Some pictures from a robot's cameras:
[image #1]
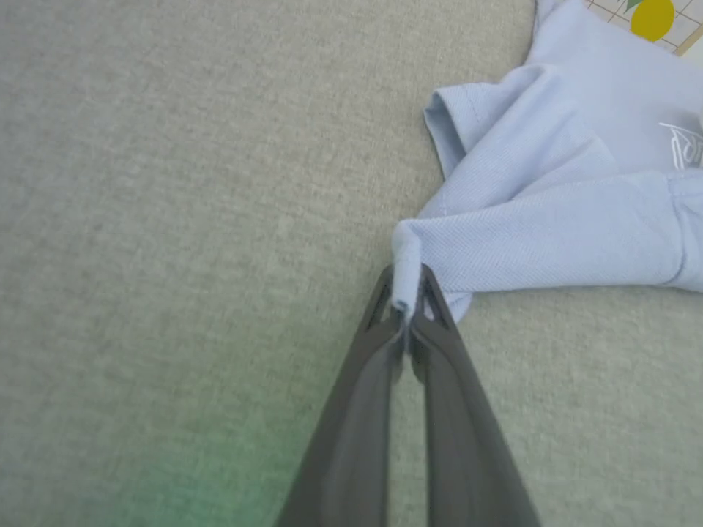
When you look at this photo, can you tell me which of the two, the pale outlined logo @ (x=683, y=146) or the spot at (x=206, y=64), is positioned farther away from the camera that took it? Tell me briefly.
I'd go with the pale outlined logo @ (x=683, y=146).
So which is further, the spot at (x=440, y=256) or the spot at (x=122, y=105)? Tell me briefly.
The spot at (x=122, y=105) is more distant.
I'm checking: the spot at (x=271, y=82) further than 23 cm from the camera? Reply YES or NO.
NO.
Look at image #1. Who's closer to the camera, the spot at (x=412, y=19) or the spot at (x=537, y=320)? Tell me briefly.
Should be the spot at (x=537, y=320).
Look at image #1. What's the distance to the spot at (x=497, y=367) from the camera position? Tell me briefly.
Roughly 11.1 cm from the viewpoint.
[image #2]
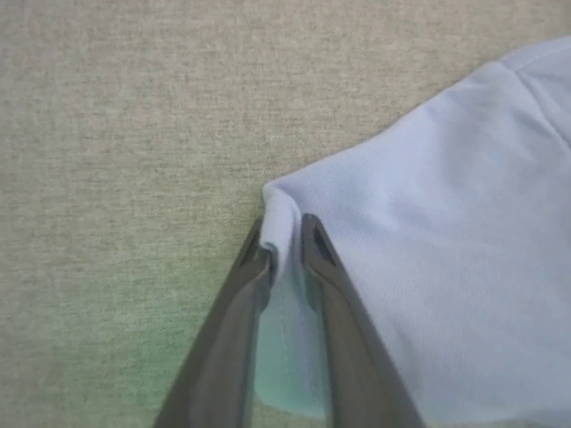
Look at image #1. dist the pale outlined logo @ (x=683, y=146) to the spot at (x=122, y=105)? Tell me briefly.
About 26.0 cm.
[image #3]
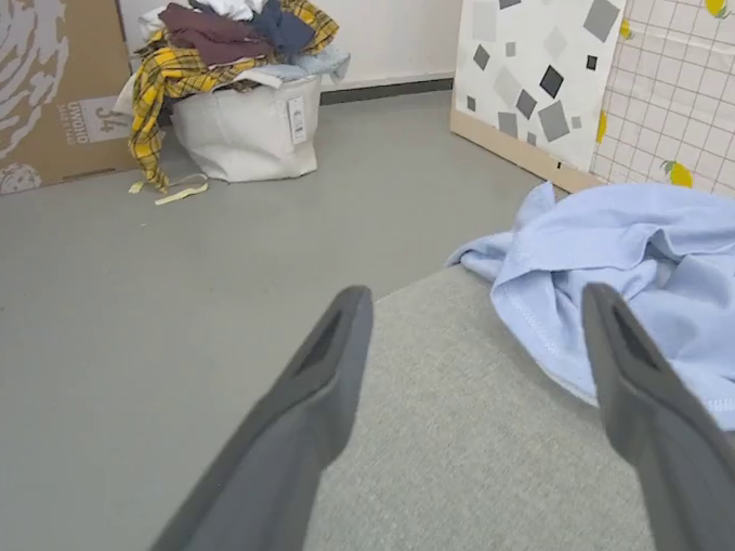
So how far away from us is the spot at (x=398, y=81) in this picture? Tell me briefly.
It's roughly 197.1 cm from the lens.
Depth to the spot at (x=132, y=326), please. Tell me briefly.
I'd estimate 96.8 cm.
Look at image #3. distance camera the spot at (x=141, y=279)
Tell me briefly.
Roughly 107.7 cm.
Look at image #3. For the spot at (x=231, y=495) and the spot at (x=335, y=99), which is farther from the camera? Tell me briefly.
The more distant is the spot at (x=335, y=99).
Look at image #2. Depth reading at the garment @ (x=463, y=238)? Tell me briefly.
Depth: 10.5 cm.
